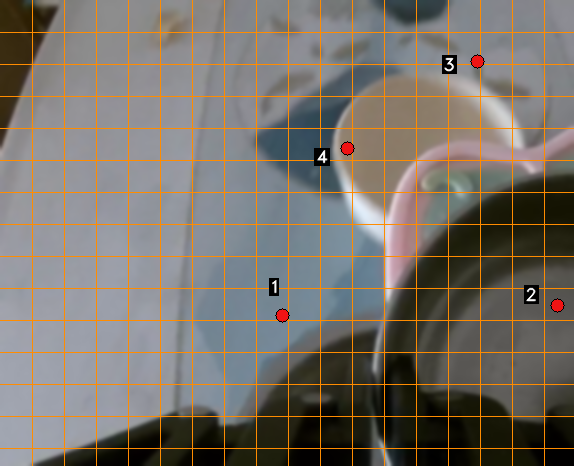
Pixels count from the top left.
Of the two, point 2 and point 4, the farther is point 4.
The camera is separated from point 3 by 16 in.
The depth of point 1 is 14 in.
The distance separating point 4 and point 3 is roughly 7 in.
